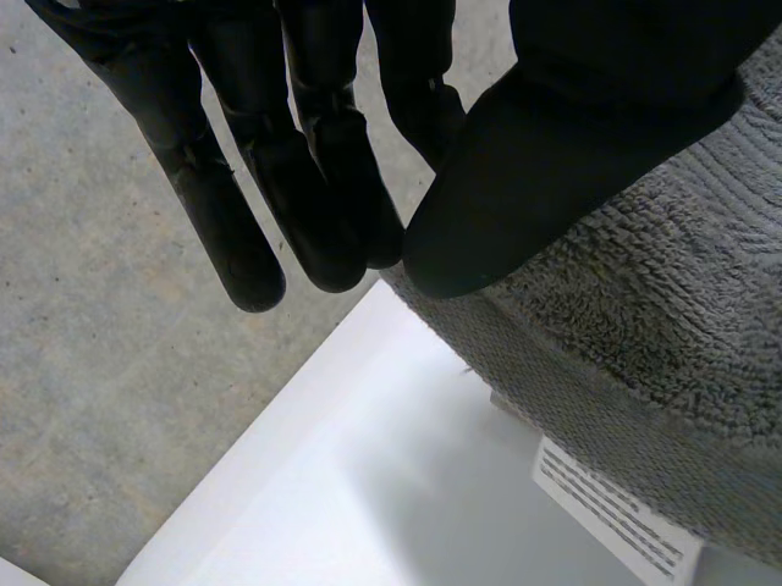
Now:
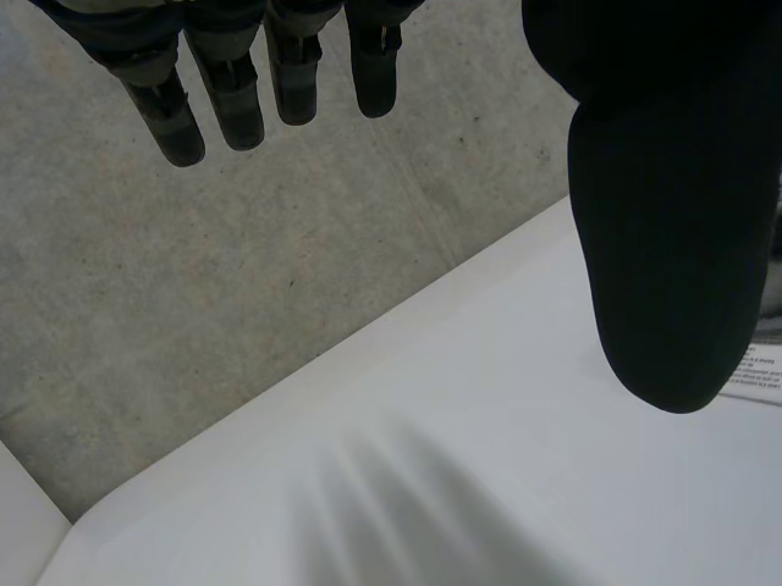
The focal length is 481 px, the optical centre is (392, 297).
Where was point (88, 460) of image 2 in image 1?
[94, 528]
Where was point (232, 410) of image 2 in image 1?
[254, 418]
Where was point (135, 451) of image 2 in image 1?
[149, 500]
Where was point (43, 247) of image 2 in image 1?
out of view
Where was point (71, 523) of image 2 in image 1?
out of view
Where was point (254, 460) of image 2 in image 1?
[302, 471]
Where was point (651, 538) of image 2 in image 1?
out of view
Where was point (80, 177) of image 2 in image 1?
out of view
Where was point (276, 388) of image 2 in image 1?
[299, 376]
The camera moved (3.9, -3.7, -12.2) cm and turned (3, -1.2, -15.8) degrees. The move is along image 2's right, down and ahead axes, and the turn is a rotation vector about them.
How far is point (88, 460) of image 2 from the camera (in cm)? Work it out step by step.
Same point in image 1: (94, 528)
Lens distortion: small
Without the rotation = (94, 528) rotated by (-3, 1.2, 15.8) degrees = (46, 466)
Parallax in x = 46 − 88 = -42 px
Pixels from centre = 46 − 392 = -346 px
Depth = (focal length × move right − pixels from centre × move ahead) / parallax = (481 × 3.9 − (-346) × (-12.2)) / (-42) = (1875.9 − 4221.2) / (-42) = -2345.3 / (-42) = 55.8 cm
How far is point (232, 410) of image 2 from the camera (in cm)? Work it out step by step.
Same point in image 1: (254, 418)
Lens distortion: small
Without the rotation = (254, 418) rotated by (-3, 1.2, 15.8) degrees = (232, 403)
Parallax in y = 403 − 410 = -7 px, too small to triangulate
Depth ≈ 59.6 cm
